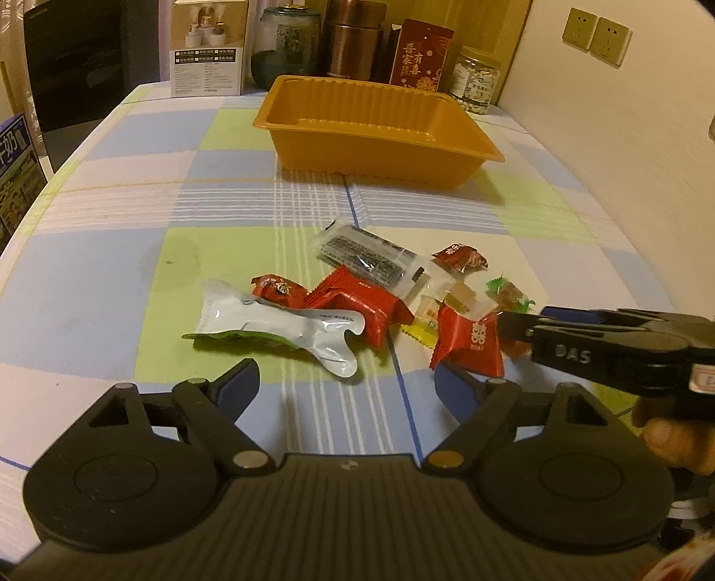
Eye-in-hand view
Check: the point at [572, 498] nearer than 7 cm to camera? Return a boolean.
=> True
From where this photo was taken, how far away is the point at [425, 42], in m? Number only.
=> 0.501
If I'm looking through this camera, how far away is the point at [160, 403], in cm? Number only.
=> 8.1
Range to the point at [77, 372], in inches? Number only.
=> 6.5
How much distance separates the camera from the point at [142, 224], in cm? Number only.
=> 26.5
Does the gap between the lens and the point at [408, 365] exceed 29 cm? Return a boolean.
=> False
